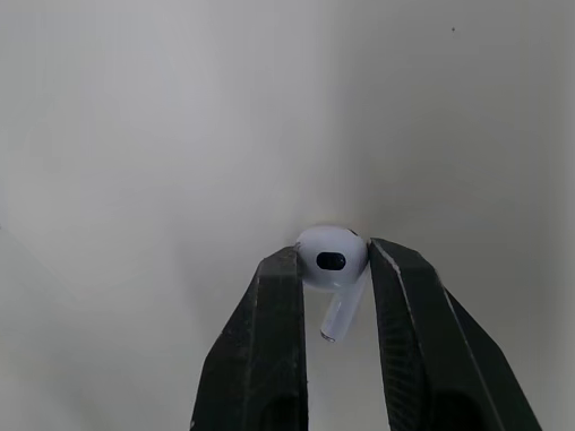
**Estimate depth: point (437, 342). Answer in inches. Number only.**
2.5

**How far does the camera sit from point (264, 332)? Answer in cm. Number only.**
6.9

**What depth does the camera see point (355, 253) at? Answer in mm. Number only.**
101

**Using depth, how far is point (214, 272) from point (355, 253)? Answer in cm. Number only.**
3.7

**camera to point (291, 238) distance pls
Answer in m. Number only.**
0.107

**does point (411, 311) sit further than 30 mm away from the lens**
yes

